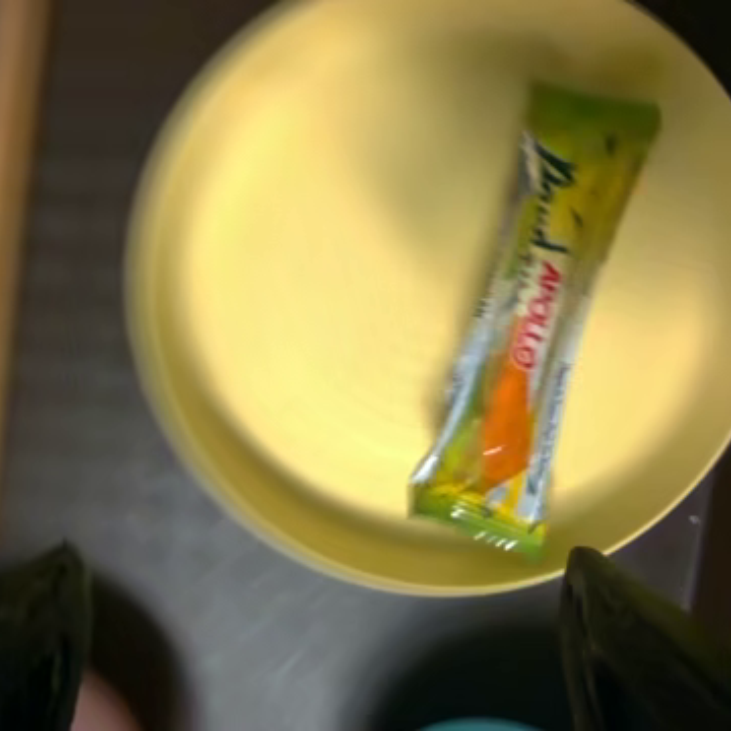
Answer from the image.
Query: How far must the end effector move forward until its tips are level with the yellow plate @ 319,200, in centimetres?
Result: 13.1 cm forward.
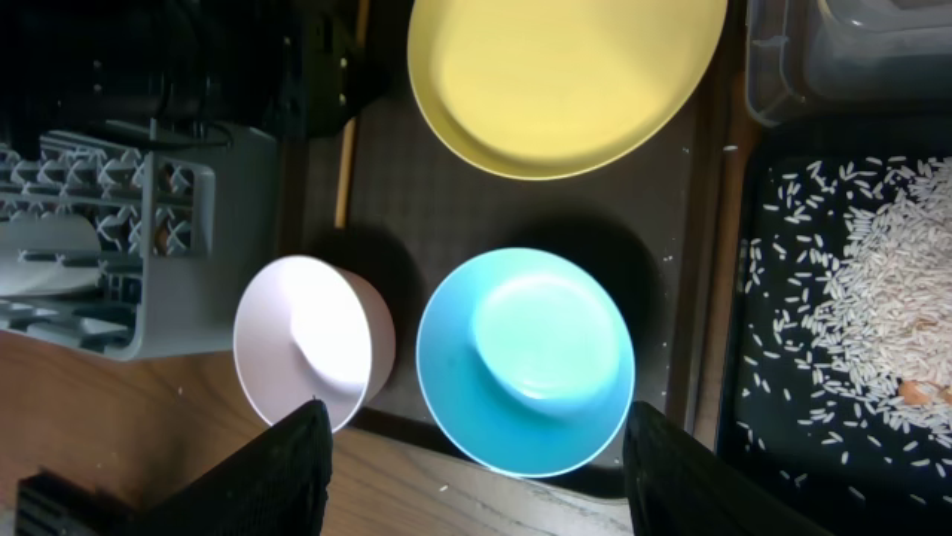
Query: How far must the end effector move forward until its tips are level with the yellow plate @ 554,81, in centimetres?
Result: 23.8 cm forward.
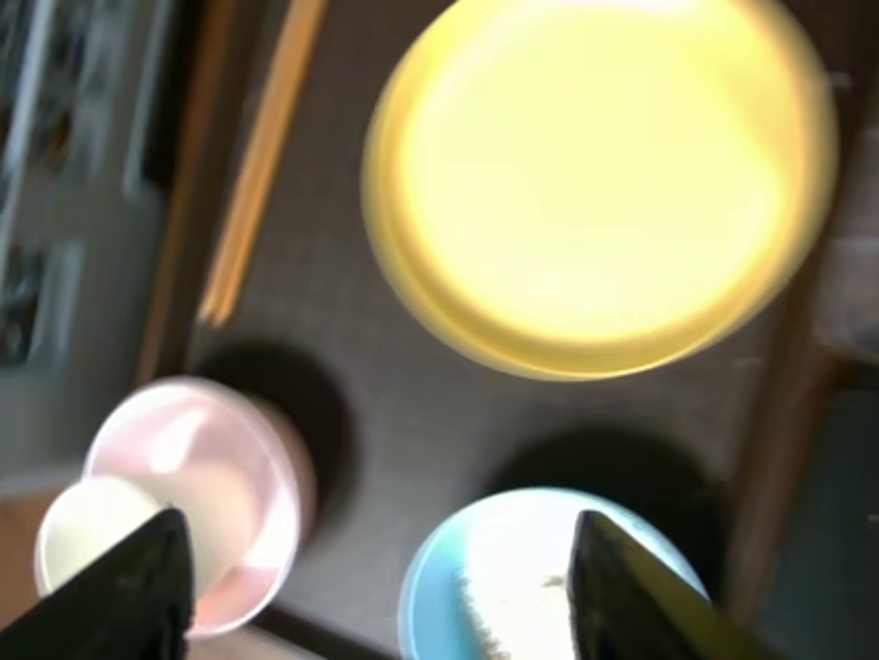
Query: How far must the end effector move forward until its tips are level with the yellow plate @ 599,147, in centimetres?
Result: 24.1 cm forward.
